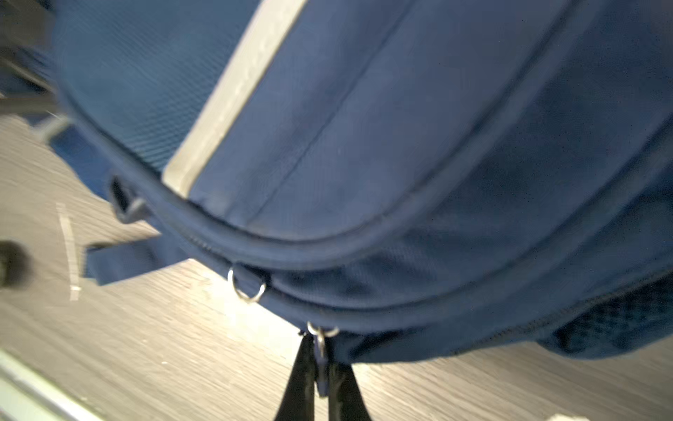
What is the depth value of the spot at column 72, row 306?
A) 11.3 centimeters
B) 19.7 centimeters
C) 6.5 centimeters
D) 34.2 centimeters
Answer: B
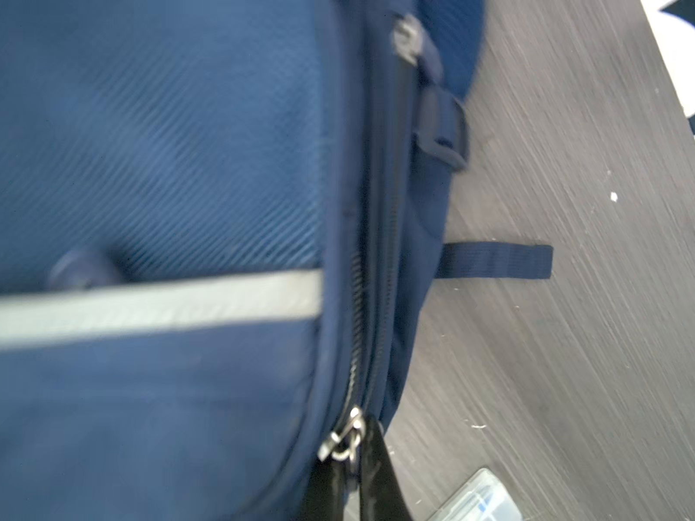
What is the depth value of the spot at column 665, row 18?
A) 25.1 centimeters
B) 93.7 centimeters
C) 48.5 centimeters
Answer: A
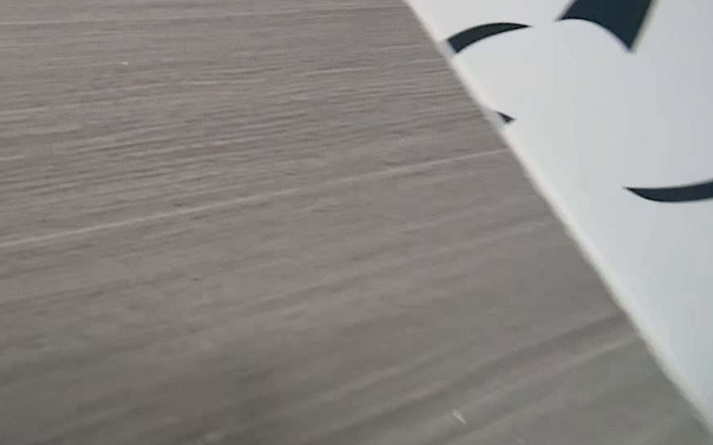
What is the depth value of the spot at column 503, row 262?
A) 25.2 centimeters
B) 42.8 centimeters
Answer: A
